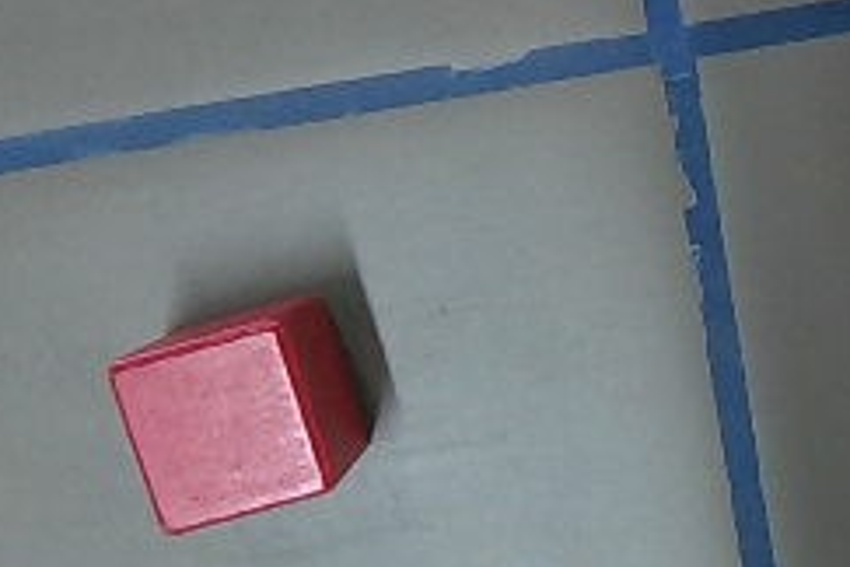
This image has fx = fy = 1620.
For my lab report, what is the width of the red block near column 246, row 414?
Around 0.065 metres.
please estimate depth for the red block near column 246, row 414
Around 0.427 metres.
